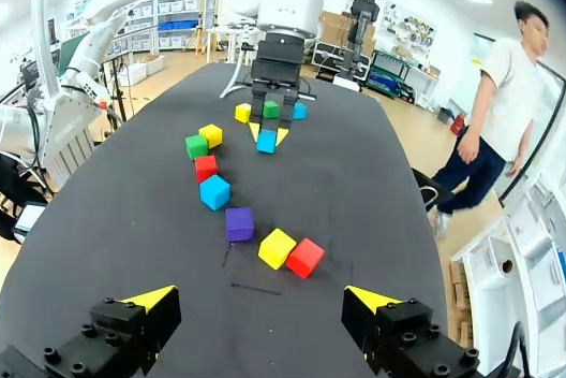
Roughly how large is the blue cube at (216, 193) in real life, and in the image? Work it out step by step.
True span ~ 3.9 cm
Endpoints: (204, 181), (225, 202)
Apparent span = sqrt((225 - 204)**2 + (202 - 181)**2) = 30 px
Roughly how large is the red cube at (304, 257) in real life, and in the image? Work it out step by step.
True span ~ 4.1 cm
Endpoints: (294, 272), (315, 243)
Apparent span = sqrt((315 - 294)**2 + (272 - 243)**2) = 36 px
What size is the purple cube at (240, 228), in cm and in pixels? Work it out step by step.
True span ~ 3.9 cm
Endpoints: (240, 208), (240, 241)
Apparent span = 241 - 208 = 33 px
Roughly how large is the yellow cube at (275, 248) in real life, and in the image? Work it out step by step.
True span ~ 3.9 cm
Endpoints: (265, 261), (286, 235)
Apparent span = sqrt((286 - 265)**2 + (261 - 235)**2) = 33 px
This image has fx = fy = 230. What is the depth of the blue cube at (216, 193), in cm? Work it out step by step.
Depth = focal length * true span / apparent span = 230 * 3.9 / 30 = 29.9 cm
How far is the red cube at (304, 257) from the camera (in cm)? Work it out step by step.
Depth = focal length * true span / apparent span = 230 * 4.1 / 36 = 26.2 cm
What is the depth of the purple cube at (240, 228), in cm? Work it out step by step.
Depth = focal length * true span / apparent span = 230 * 3.9 / 33 = 27.2 cm
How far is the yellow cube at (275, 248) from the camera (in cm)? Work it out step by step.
Depth = focal length * true span / apparent span = 230 * 3.9 / 33 = 27.2 cm
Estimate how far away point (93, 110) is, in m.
0.514
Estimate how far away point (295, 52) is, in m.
0.272
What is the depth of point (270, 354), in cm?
20.0
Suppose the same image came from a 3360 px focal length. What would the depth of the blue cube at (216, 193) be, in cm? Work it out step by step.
Depth = focal length * true span / apparent span = 3360 * 3.9 / 30 = 436.8 cm
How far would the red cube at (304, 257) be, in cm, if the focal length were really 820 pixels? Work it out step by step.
Depth = focal length * true span / apparent span = 820 * 4.1 / 36 = 93.4 cm
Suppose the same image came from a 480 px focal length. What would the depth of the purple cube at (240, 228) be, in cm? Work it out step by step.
Depth = focal length * true span / apparent span = 480 * 3.9 / 33 = 56.7 cm
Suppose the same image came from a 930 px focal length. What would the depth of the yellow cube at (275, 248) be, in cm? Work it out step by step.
Depth = focal length * true span / apparent span = 930 * 3.9 / 33 = 109.9 cm
